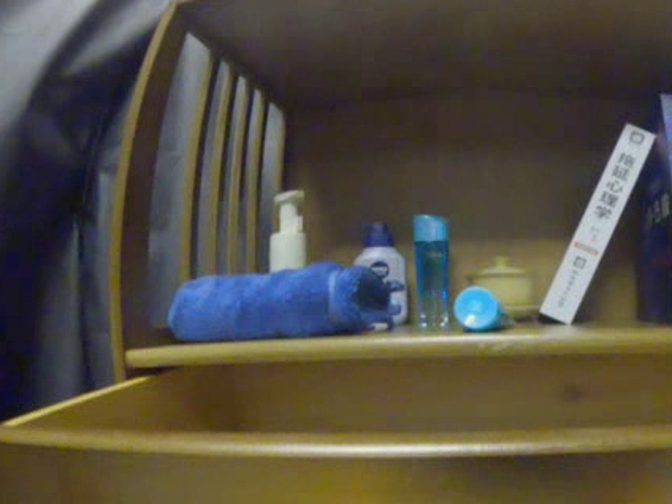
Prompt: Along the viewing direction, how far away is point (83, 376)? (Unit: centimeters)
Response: approx. 73.9 cm

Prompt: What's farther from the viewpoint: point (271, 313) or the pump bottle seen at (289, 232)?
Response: the pump bottle seen at (289, 232)

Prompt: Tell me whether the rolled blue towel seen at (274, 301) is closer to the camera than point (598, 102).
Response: yep

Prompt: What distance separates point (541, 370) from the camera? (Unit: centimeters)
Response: approx. 36.7 cm

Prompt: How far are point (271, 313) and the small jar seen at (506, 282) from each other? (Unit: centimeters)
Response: approx. 26.8 cm

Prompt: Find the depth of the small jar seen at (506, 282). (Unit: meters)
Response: approx. 0.535 m

